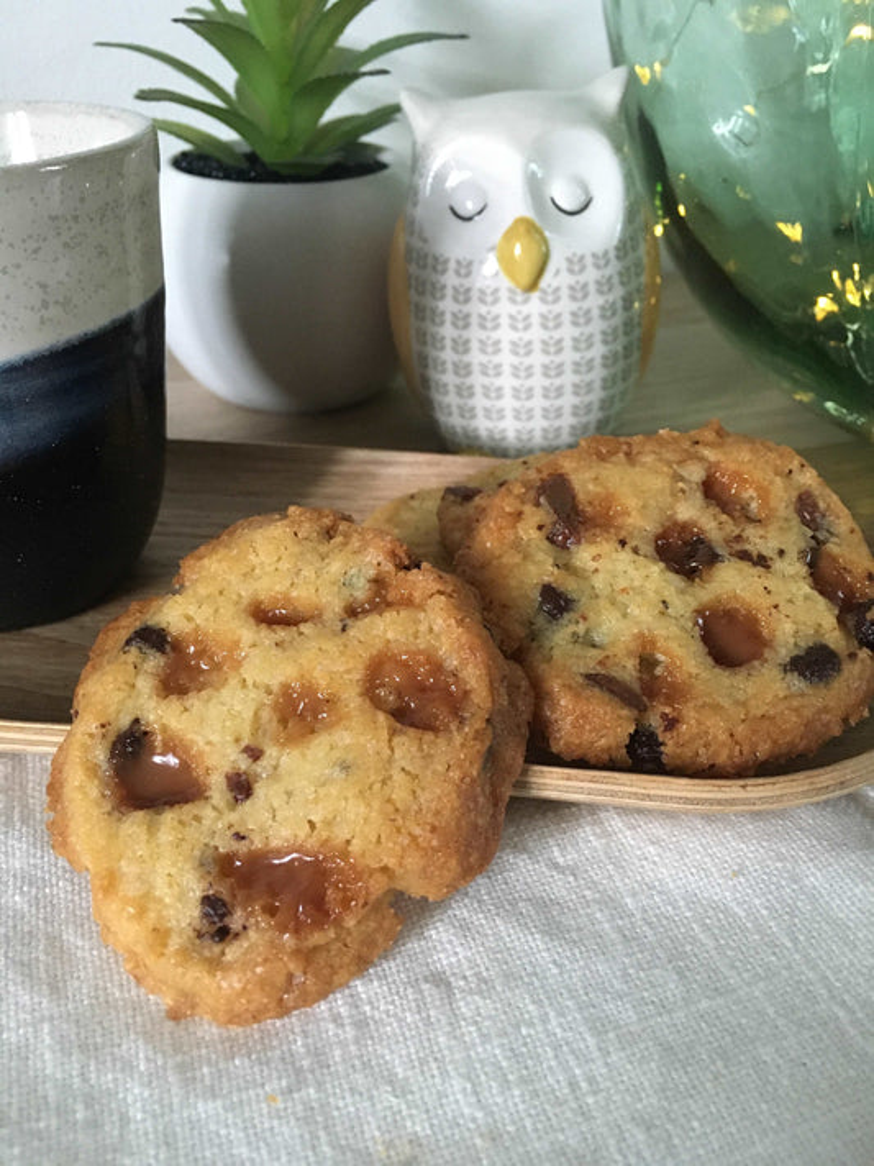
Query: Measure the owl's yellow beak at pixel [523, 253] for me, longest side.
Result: 0.7 inches
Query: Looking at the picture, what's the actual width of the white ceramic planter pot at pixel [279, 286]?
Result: 3.1 inches
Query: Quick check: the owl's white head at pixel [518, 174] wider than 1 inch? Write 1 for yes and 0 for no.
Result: 1
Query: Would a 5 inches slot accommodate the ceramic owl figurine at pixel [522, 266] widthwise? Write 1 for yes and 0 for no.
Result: 1
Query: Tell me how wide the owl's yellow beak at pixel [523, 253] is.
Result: 0.5 inches
